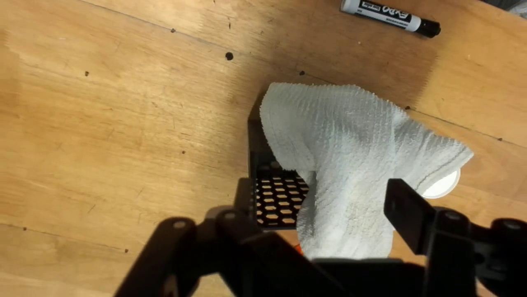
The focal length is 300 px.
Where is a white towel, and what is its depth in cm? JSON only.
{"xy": [344, 138], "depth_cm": 23.5}
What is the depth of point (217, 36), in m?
0.352
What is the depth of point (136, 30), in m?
0.345
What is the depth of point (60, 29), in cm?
34.0
